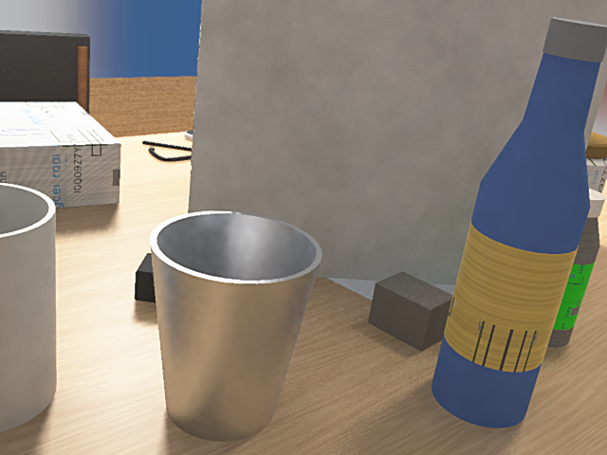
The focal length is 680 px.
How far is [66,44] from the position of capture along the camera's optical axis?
1.780 metres

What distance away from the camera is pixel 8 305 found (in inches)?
12.78

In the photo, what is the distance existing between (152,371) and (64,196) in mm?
268

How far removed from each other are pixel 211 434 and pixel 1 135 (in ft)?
1.247

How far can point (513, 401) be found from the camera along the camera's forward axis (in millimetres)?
400

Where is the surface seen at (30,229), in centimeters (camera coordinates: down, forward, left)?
(0.1, 32.1, 12.9)

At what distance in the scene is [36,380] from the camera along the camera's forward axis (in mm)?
355

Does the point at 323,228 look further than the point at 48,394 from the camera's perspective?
Yes

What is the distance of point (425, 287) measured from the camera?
0.490 meters

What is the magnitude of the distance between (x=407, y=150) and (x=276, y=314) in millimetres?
241

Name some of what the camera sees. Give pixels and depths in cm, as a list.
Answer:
- block (410, 310): 47.2 cm
- bottle (523, 240): 36.1 cm
- cup (229, 319): 32.3 cm

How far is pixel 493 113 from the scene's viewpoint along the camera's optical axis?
0.524m

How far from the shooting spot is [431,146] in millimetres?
528

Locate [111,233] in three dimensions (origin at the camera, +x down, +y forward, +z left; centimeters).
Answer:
(0.5, 58.7, 16.5)

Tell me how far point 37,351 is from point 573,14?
430mm

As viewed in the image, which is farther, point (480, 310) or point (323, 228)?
point (323, 228)

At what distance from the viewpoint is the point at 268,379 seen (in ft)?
1.160

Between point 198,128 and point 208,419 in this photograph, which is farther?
point 198,128
